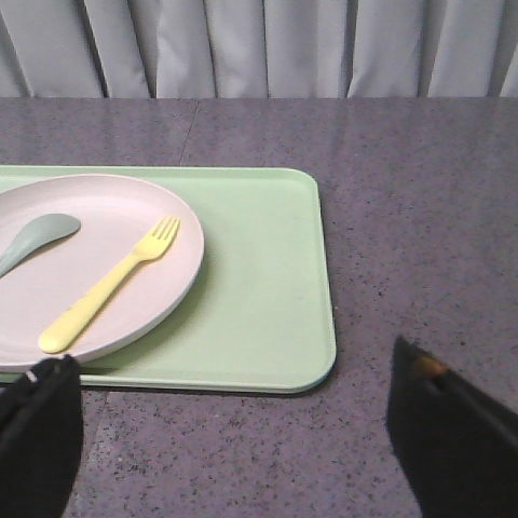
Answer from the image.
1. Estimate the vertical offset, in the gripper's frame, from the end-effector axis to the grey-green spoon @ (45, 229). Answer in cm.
Down 7.6 cm.
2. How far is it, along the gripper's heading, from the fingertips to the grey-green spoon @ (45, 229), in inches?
13.2 in.
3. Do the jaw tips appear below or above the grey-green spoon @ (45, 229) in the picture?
Below.
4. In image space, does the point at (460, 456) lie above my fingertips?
No.
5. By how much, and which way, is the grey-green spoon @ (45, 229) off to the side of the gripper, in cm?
Left 15.6 cm.
